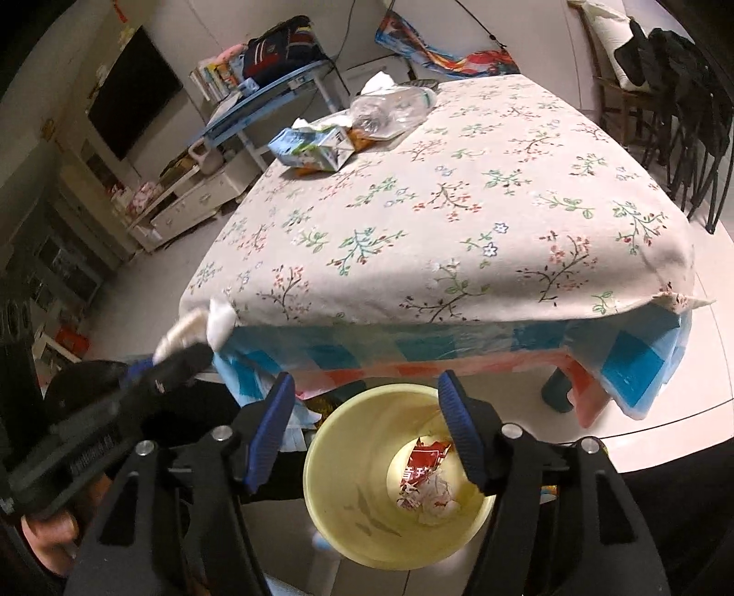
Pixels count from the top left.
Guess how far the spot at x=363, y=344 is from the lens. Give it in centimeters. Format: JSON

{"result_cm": 27.4}

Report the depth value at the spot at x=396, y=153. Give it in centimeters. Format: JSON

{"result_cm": 28.0}

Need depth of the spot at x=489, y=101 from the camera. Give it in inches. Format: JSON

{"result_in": 11.7}

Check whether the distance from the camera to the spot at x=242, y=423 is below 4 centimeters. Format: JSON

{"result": false}

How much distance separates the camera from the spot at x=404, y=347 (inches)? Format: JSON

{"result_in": 10.7}

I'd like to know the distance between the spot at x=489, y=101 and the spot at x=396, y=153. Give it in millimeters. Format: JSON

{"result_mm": 194}

